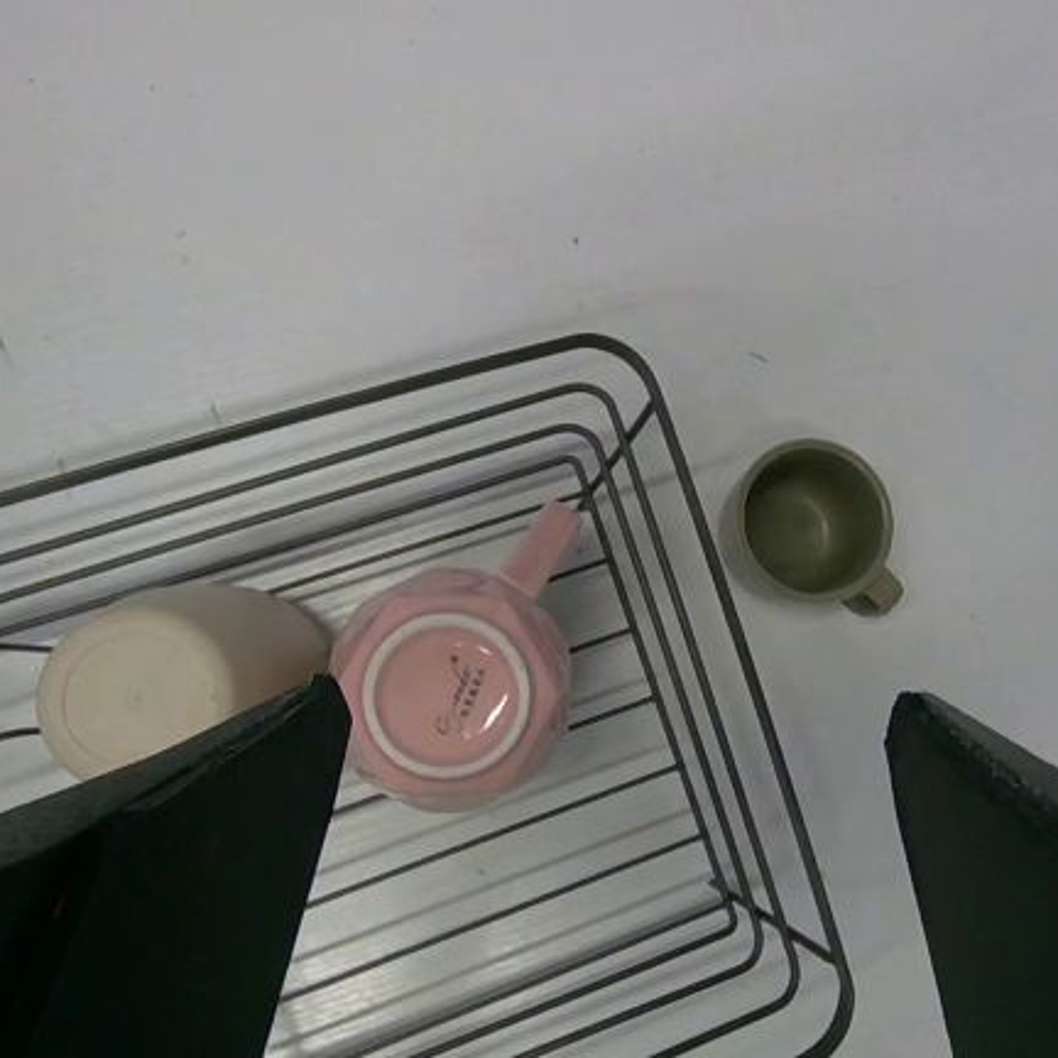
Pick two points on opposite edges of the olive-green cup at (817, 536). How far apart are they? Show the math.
Physical span ~ 6.6 cm
Edges: (800, 599), (842, 446)
Span in the image = sqrt((842 - 800)**2 + (599 - 446)**2) = 159 px
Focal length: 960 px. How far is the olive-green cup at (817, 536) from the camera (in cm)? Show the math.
Depth = focal length * physical span / span in the image = 960 * 6.6 / 159 = 39.8 cm
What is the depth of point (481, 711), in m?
0.278
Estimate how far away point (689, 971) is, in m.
0.413
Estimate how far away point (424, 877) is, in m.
0.398
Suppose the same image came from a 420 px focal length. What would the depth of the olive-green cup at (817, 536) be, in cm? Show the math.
Depth = focal length * physical span / span in the image = 420 * 6.6 / 159 = 17.4 cm
